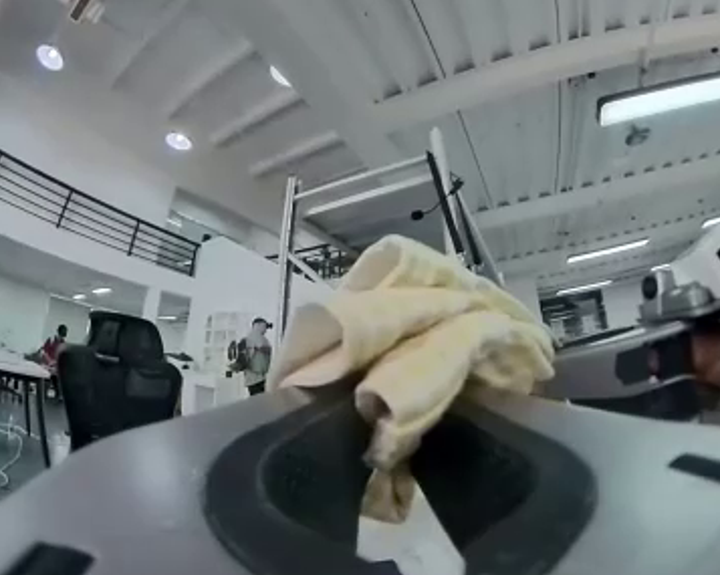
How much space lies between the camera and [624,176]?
2428 millimetres

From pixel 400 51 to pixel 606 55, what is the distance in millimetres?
1195

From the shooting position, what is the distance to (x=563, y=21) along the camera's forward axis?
3.357ft

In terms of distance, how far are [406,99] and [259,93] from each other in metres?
5.256

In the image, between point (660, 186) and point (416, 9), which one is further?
point (660, 186)

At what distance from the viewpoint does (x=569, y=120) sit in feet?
5.757

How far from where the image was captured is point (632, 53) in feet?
3.163

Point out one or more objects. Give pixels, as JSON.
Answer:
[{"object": "cloth", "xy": [412, 337]}]

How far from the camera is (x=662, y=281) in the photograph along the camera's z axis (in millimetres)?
159

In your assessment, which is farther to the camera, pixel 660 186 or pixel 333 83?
pixel 660 186

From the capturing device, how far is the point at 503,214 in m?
3.130

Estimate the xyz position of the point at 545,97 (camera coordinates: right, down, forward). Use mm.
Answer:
(1285, -1259, 1590)

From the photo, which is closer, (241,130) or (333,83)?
(333,83)

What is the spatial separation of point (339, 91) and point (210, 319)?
5393 mm

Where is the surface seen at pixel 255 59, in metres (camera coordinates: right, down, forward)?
(-2.058, -4.100, 4.483)

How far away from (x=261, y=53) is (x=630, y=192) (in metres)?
3.620

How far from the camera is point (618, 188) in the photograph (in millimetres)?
2479

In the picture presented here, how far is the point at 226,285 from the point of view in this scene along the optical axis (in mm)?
5812
